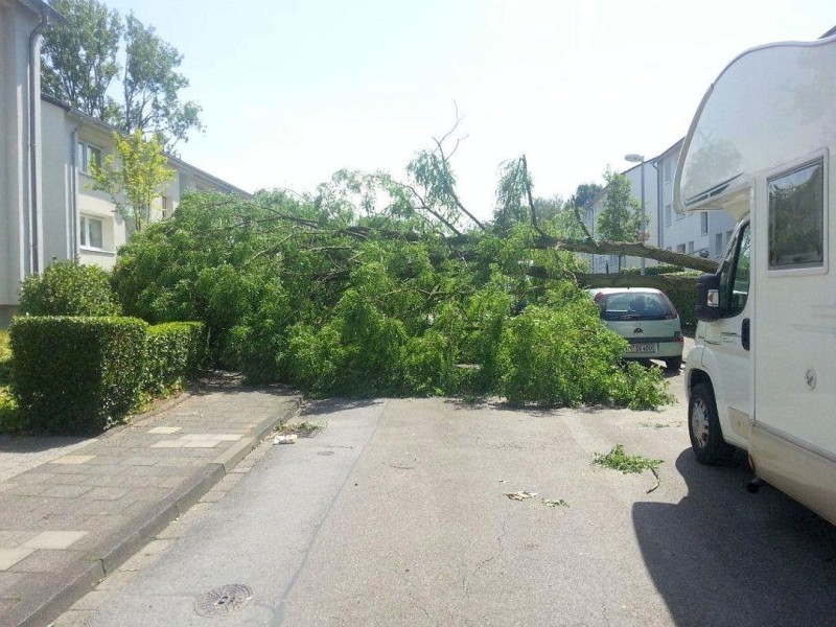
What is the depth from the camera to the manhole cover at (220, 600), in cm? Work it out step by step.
Edges: (194, 608), (252, 592)
Physical size parallel to the image plane ≈ 33.7 cm
Size in the image = √((252 - 194)² + (608 - 592)²) = 60 px
Focal length ≈ 720 px
Depth = focal length · physical size / size in the image = 720 · 33.7 / 60 = 404.4 cm
